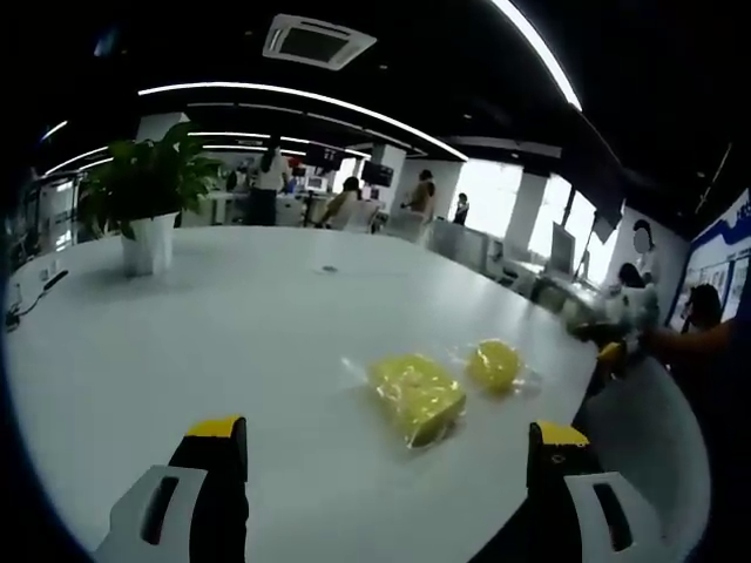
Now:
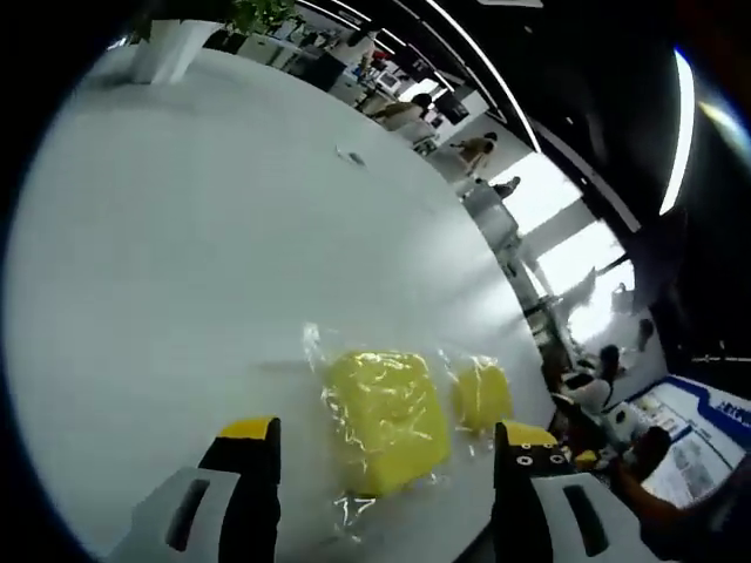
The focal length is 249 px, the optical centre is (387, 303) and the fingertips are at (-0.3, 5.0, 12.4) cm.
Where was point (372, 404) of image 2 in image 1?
[398, 381]
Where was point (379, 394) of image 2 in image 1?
[402, 375]
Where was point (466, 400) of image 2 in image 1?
[479, 372]
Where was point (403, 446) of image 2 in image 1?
[427, 397]
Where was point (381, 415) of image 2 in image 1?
[406, 385]
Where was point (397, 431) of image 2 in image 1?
[420, 390]
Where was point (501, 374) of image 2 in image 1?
[505, 346]
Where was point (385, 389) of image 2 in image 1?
[403, 373]
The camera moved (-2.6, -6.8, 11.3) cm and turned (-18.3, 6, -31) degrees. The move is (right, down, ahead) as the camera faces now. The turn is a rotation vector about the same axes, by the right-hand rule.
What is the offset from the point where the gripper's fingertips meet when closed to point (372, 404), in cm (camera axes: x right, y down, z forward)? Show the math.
In image 1: (398, 381)
Lens distortion: small
Without the rotation = (398, 381) rotated by (18.3, -6, 31) degrees = (353, 291)
Parallax in y = 291 - 404 = -113 px
Pixels from centre = 291 - 303 = -12 px
Depth = (focal length · move down - pixels from centre · move ahead) / parallax = (249 · (-6.8) - (-12) · 11.3) / (-113) = (-1693.2 - (-135.6)) / (-113) = -1557.6 / (-113) = 13.8 cm
Right of the camera ≈ -0.9 cm
Down from the camera ≈ 5.9 cm
From the fingertips = (right, down, depth) - fingertips = (-0.9, 5.9, 13.8) - (-0.3, 5.0, 12.4) = (-0.6, 0.9, 1.4) cm
Is that point where the fingertips would close? maybe
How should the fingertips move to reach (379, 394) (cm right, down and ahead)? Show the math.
In image 1: (402, 375)
Lens distortion: small
Without the rotation = (402, 375) rotated by (18.3, -6, 31) degrees = (360, 288)
Parallax in y = 288 - 394 = -106 px
Pixels from centre = 288 - 303 = -15 px
Depth = (focal length · move down - pixels from centre · move ahead) / parallax = (249 · (-6.8) - (-15) · 11.3) / (-106) = (-1693.2 - (-169.5)) / (-106) = -1523.7 / (-106) = 14.4 cm
Right of the camera ≈ -0.5 cm
Down from the camera ≈ 5.5 cm
From the fingertips = (right, down, depth) - fingertips = (-0.5, 5.5, 14.4) - (-0.3, 5.0, 12.4) = (-0.2, 0.5, 2.0) cm
Is that point where the fingertips would close? no
